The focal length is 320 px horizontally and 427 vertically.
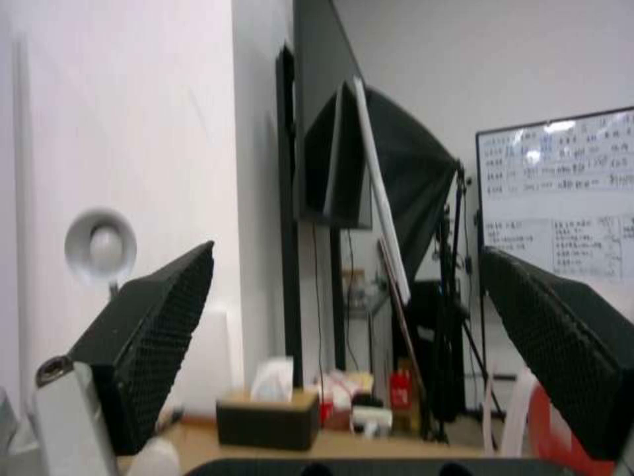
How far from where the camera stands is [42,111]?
109.9cm

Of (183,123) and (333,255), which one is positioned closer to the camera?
(183,123)

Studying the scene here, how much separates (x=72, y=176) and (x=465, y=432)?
2.576 m

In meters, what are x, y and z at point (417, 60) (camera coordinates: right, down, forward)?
(0.814, -1.113, 2.613)

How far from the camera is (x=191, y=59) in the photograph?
91.8 cm

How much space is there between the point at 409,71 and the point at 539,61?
90.8 cm

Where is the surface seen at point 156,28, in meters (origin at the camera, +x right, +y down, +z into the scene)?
(-0.483, -0.480, 0.955)

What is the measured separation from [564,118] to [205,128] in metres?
2.354

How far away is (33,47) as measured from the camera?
1.100 m

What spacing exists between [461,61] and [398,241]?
1811 millimetres

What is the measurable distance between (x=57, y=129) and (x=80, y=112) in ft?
0.380

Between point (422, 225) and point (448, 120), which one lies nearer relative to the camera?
point (422, 225)

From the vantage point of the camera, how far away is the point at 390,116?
1.307 metres

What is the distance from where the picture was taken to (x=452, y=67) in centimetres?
251.1

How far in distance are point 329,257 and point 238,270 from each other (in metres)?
0.552

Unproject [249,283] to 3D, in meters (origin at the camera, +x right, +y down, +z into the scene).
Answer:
(-0.192, 0.089, 0.910)

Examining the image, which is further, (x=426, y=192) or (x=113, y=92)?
(x=426, y=192)

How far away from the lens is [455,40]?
250.7cm

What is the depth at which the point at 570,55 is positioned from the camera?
2.217 m

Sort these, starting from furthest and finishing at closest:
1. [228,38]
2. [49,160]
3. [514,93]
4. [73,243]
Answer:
[514,93]
[49,160]
[228,38]
[73,243]

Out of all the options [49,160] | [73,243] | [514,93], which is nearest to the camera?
[73,243]

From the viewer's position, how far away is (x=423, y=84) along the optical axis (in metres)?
2.593

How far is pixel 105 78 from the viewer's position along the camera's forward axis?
40.03 inches
